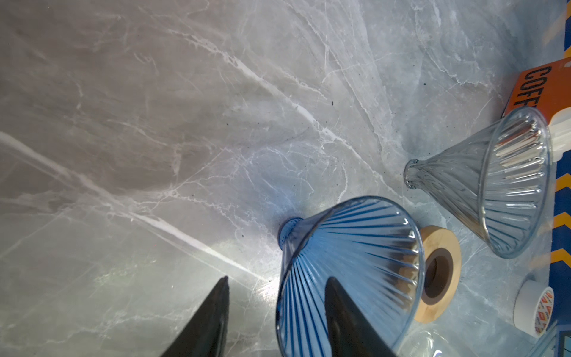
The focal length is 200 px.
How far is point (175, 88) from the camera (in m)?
0.132
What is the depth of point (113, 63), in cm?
11.8
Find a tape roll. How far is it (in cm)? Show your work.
Pixel: (443, 254)
Edges: (436, 318), (441, 228)
Apparent span = sqrt((441 - 436)^2 + (318 - 228)^2) = 90 px
True span ≈ 10.0 cm
Distance = focal length * true span / apparent span = 200 * 10.0 / 90 = 22.2 cm
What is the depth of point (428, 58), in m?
0.225
